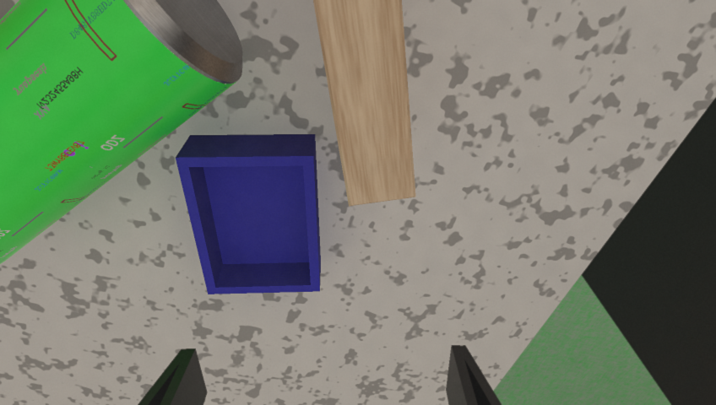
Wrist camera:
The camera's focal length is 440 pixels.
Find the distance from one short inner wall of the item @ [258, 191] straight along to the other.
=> 6.2 cm
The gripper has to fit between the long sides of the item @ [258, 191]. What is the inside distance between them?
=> 4.3 cm
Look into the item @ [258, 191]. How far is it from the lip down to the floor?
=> 1.6 cm
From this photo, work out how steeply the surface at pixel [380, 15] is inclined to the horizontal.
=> 0°
